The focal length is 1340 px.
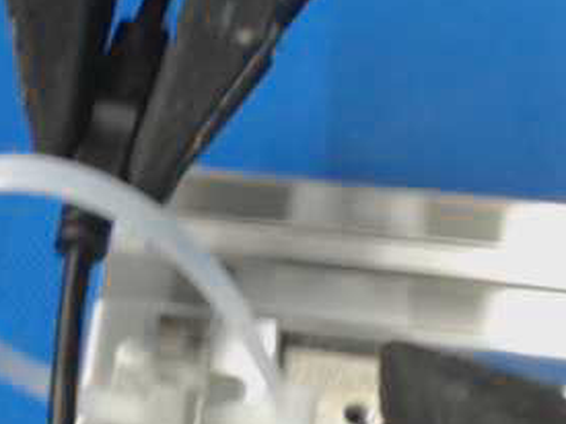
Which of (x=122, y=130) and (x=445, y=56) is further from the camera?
(x=445, y=56)

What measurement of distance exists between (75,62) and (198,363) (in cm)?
5.3

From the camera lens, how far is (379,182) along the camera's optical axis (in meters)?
0.240

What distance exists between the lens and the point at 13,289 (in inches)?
8.72

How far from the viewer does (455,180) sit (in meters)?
0.243

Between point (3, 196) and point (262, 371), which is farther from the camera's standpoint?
point (3, 196)

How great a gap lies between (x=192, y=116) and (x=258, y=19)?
1.2 cm

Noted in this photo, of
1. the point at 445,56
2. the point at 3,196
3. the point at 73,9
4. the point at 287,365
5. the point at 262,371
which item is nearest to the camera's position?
the point at 73,9

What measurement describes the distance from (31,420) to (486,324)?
7.2 centimetres

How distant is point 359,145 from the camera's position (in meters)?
0.245

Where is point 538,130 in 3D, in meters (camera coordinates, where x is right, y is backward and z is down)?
(0.046, -0.250, -0.015)

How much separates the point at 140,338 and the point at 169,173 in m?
0.042

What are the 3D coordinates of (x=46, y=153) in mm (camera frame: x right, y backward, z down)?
(-26, -146, -6)

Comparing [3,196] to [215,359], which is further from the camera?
[3,196]

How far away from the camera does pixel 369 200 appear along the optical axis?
0.201 metres

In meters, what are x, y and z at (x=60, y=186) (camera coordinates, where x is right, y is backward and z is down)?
(-0.023, -0.138, -0.003)

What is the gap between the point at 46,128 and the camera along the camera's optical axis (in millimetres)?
145

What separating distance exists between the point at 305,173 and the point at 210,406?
7.5 centimetres

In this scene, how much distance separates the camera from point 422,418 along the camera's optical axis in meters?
0.138

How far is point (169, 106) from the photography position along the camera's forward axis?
143mm

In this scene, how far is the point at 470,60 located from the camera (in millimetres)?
259

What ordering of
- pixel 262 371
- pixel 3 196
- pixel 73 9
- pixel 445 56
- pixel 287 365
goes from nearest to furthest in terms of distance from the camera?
pixel 73 9 → pixel 262 371 → pixel 287 365 → pixel 3 196 → pixel 445 56

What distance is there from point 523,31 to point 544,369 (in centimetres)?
9.1
